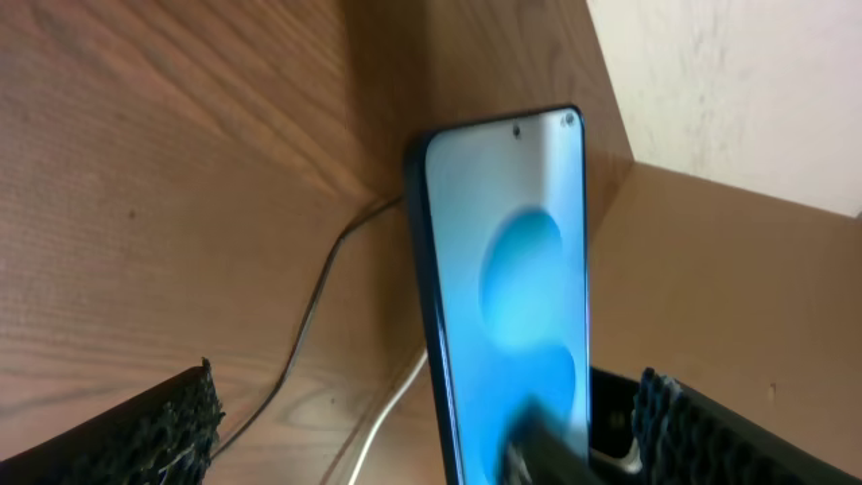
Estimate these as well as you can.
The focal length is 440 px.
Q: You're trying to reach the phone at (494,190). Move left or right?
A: From what I can see, right.
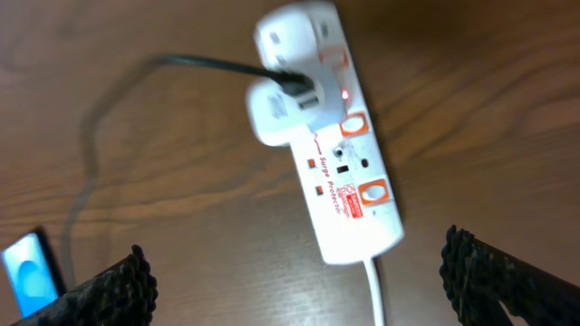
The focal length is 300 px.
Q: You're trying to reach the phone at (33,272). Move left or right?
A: From what I can see, left.
